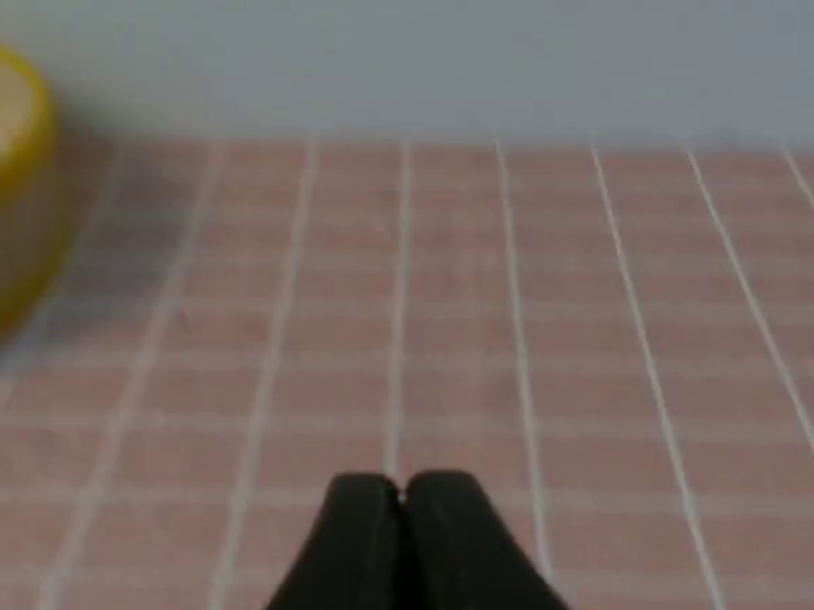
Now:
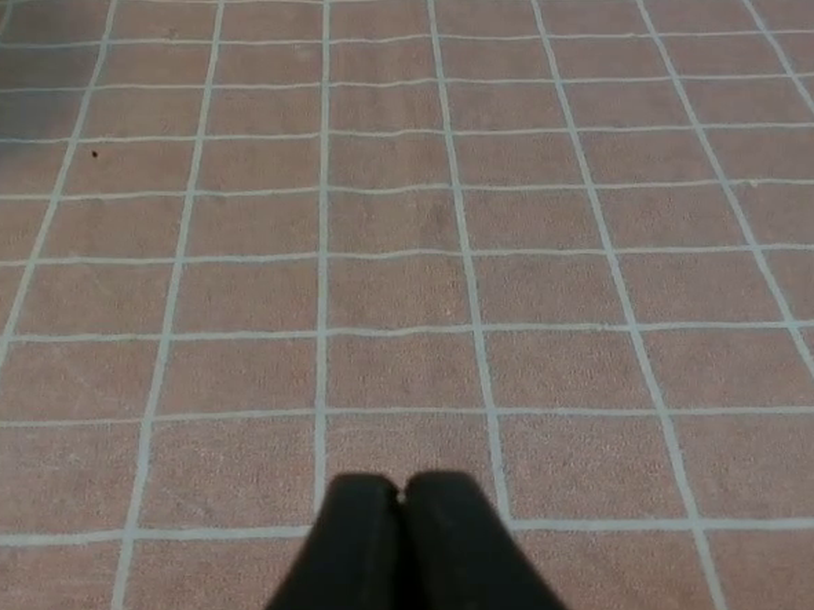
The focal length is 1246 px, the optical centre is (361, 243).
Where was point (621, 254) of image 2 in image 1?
[679, 431]
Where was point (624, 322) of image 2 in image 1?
[680, 499]
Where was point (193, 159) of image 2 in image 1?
[275, 328]
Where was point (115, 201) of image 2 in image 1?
[198, 367]
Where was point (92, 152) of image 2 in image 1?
[181, 318]
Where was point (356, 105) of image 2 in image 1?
[429, 281]
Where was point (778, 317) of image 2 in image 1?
out of view
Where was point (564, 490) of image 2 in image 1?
out of view
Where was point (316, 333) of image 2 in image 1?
hidden
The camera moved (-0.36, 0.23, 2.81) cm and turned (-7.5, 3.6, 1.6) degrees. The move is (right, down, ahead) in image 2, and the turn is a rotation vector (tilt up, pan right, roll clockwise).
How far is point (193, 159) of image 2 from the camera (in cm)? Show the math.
In image 1: (275, 328)
Lens distortion: small
Corrected for the turn = (275, 328) rotated by (7.5, -3.6, -1.6) degrees = (196, 168)
Disparity in y = 168 - 159 = 9 px, too small to triangulate
Depth by eye ≈ 46.9 cm
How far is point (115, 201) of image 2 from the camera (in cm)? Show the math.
In image 1: (198, 367)
Lens distortion: small
Corrected for the turn = (198, 367) rotated by (7.5, -3.6, -1.6) degrees = (120, 209)
Disparity in y = 209 - 201 = 8 px, too small to triangulate
Depth by eye ≈ 44.4 cm
